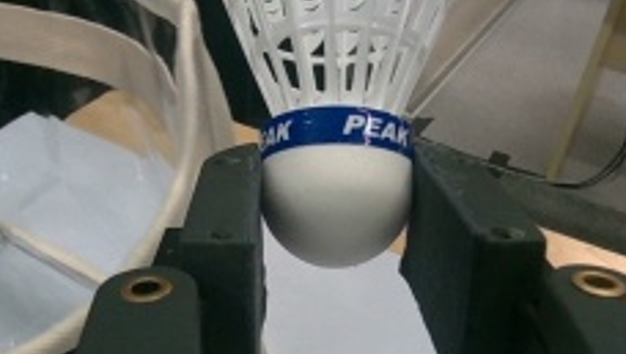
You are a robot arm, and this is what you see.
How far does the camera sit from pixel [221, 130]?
0.20 metres.
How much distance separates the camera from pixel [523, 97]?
1.99 metres.
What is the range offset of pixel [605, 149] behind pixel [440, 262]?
1.63 metres.
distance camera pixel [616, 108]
1.89 metres.
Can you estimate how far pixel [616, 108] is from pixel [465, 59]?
0.54 metres.
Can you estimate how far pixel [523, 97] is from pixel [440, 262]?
2.04 metres.
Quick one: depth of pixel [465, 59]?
2.20 metres.
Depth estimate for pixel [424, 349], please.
0.33 metres.
